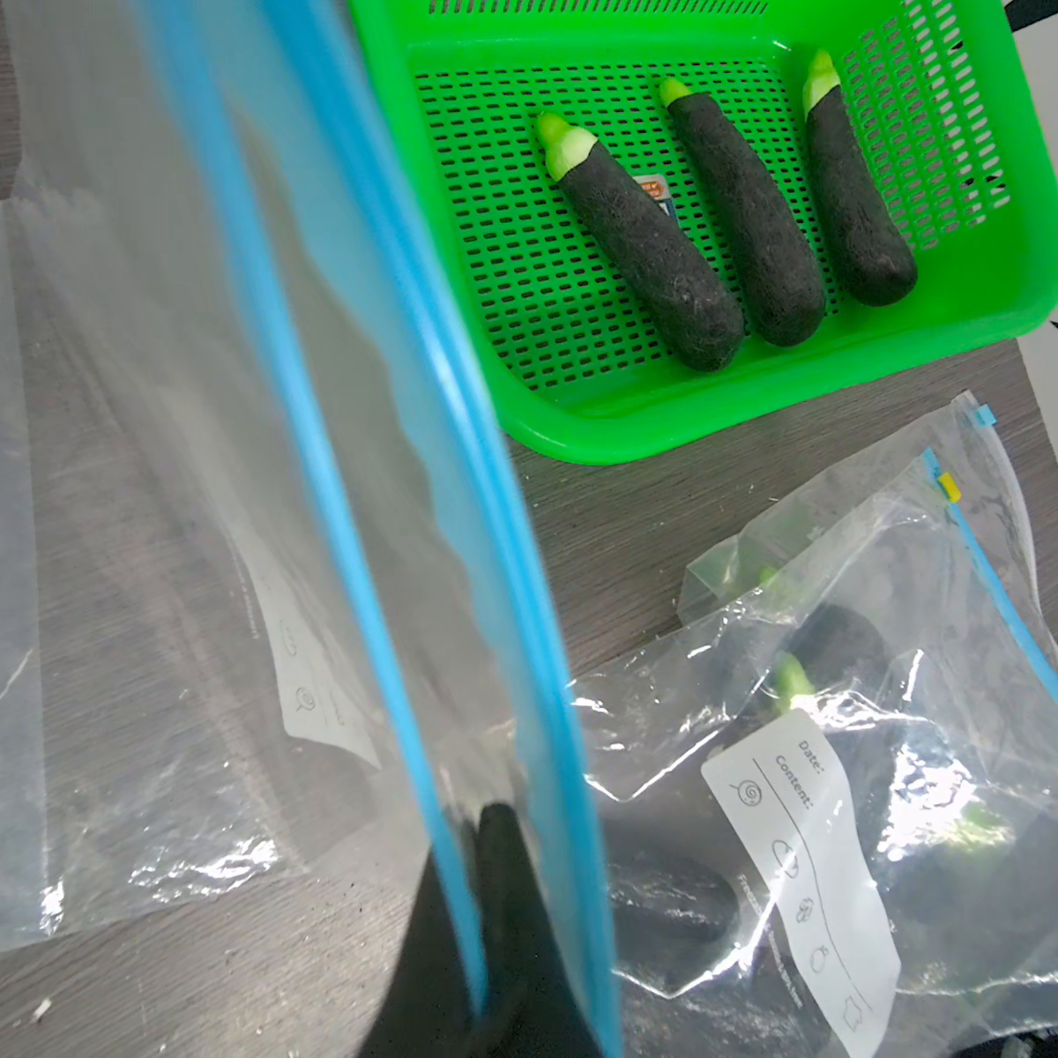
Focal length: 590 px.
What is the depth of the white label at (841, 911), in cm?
24.2
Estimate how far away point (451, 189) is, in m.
0.309
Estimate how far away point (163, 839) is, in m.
0.233
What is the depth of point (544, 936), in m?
0.068
